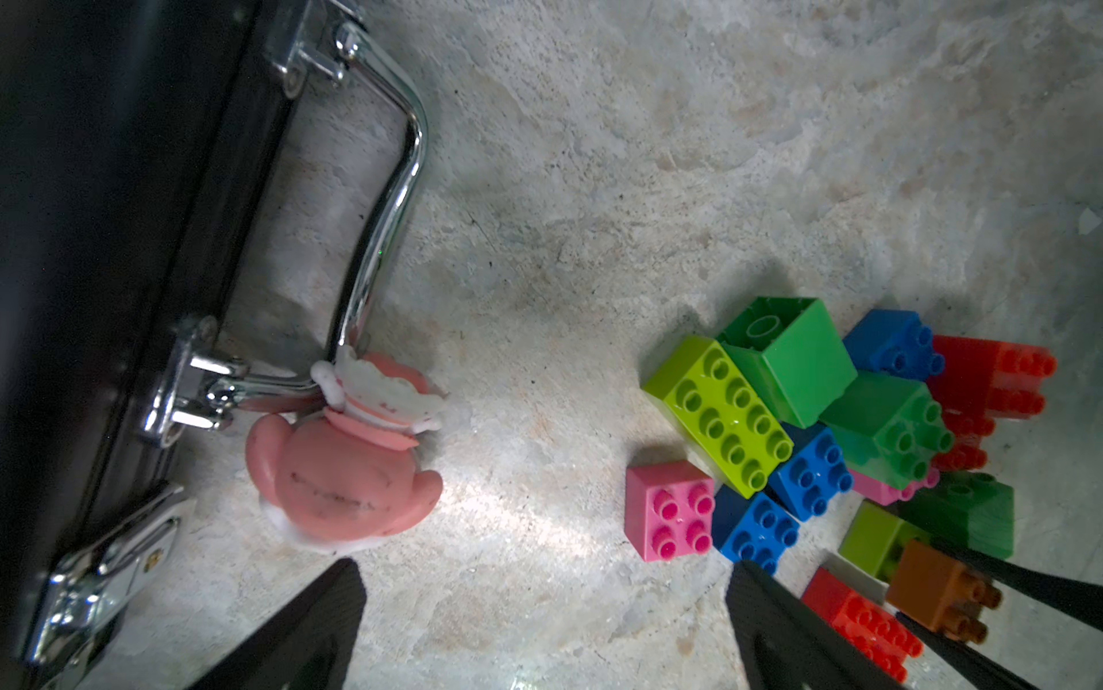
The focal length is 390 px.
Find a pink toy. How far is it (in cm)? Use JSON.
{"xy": [668, 492], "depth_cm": 15.8}
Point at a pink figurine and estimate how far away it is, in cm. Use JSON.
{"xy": [342, 487], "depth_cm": 11.0}
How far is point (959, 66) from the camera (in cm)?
18.5
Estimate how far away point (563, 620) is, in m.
0.177
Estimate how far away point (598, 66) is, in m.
0.145
